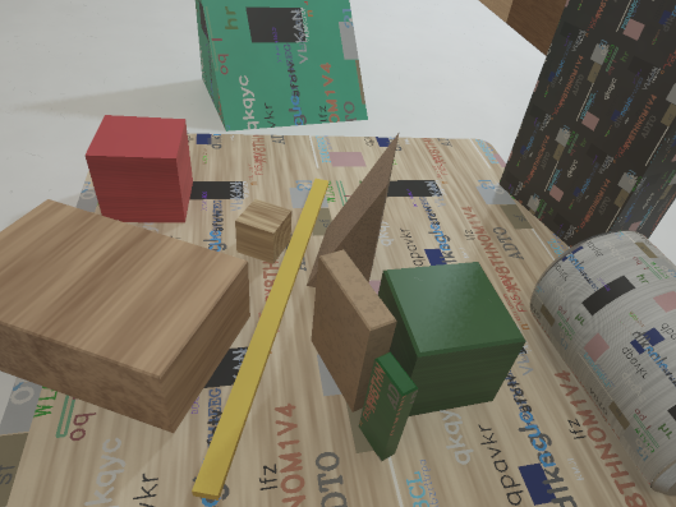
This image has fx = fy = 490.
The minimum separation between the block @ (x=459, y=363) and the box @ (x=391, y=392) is 11 millimeters.
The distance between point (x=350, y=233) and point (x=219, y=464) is 126 millimeters.
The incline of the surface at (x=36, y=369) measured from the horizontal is 90 degrees.
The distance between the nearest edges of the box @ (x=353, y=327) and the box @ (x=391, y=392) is 7 millimeters.
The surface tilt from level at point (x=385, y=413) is 90 degrees.
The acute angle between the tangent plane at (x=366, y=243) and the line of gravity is 0 degrees.
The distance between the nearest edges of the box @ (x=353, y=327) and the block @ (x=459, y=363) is 8 millimeters.
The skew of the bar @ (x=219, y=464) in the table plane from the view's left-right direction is 80 degrees.
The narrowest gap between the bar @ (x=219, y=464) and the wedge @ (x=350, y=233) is 7 millimeters.
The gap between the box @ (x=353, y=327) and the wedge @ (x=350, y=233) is 32 millimeters.
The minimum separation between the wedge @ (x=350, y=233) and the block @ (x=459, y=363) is 28 millimeters.
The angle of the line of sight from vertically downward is 48 degrees.
